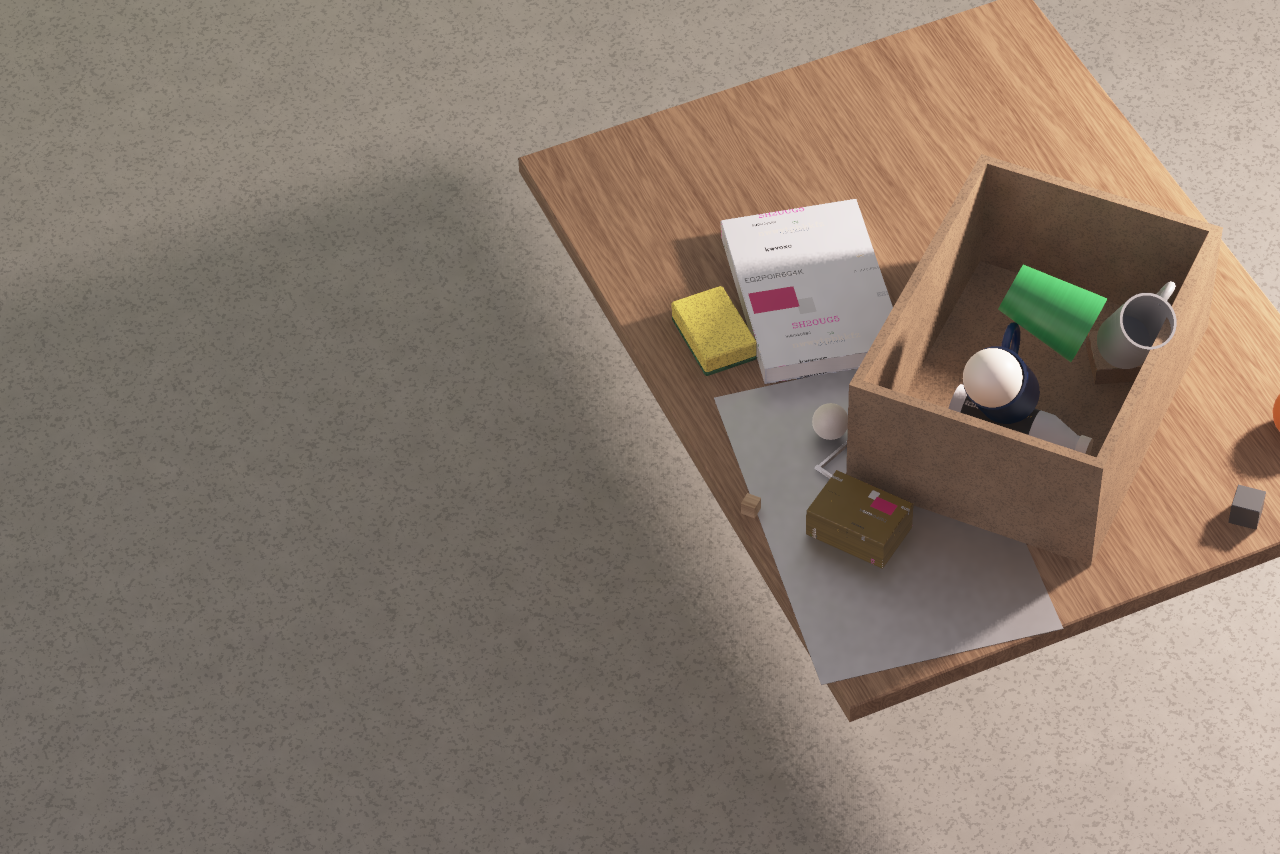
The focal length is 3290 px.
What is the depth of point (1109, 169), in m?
4.12
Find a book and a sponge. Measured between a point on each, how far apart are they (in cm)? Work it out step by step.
Book: pixel (807, 288), depth ≈ 395.9 cm
Sponge: pixel (714, 331), depth ≈ 391.4 cm
Gap in the image plane ≈ 12.5 cm
Depth gap = 395.9 − 391.4 = 4.5 cm
Distance = √(gap in the image plane² + depth gap²) = √(12.5² + 4.5²) = 13.3 cm
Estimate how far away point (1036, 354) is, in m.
3.91
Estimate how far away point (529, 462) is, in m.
4.63
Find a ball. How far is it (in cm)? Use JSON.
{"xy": [830, 421], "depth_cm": 380.6}
